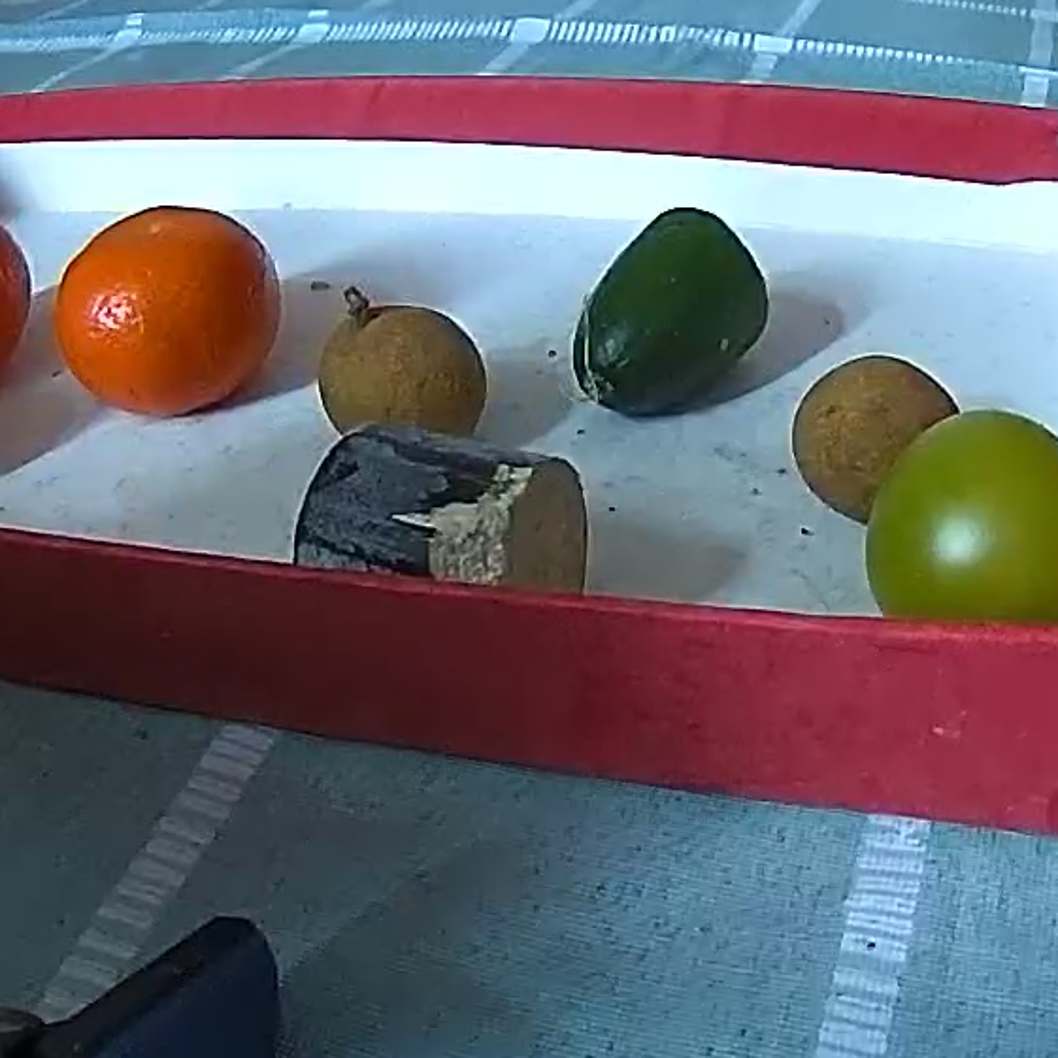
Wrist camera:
- A crop window starts centred on the image; to bring it closer to the tray at column 983, row 242, should it slide right or left?
- Right
- If the green fruit at column 679, row 300 drifted to the right in the image and the green tomato at column 983, row 523 didn't move, would the two get closer horizontally?
- Yes
- If a robot asked for the rightmost of the green tomato at column 983, row 523 and the green fruit at column 679, row 300 picked the green tomato at column 983, row 523, did it make a mistake?
- No
